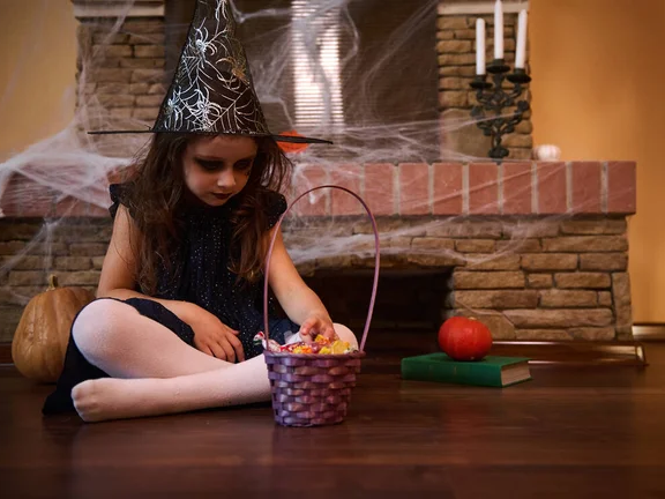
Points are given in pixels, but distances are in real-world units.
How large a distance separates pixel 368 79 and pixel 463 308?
3.42 feet

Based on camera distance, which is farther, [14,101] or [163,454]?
[14,101]

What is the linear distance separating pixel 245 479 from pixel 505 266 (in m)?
1.69

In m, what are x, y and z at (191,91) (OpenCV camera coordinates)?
(-0.27, -0.30, 1.51)

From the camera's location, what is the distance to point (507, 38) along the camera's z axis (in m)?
2.96

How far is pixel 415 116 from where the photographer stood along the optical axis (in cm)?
305

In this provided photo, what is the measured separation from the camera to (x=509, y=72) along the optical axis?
2932 mm

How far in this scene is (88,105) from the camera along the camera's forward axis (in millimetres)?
2920

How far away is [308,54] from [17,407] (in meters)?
1.89

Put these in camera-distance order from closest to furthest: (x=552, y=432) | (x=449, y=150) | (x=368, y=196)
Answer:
(x=552, y=432)
(x=368, y=196)
(x=449, y=150)

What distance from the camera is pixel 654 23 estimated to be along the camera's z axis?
3072 mm

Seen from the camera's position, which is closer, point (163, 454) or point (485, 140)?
point (163, 454)

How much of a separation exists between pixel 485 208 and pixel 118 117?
54.1 inches

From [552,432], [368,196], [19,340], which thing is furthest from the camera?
[368,196]

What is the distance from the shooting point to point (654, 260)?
10.0 feet

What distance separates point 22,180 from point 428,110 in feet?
4.84

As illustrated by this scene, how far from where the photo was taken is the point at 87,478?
3.17 ft

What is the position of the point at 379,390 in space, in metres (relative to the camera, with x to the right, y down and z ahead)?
(0.10, 0.30, 1.73)

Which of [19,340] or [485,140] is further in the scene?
[485,140]

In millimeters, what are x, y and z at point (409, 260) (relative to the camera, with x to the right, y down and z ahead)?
(241, 34, 2524)

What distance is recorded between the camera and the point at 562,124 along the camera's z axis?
10.1 ft

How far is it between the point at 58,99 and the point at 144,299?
1.74 m

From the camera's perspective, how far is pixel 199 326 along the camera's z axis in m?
1.54
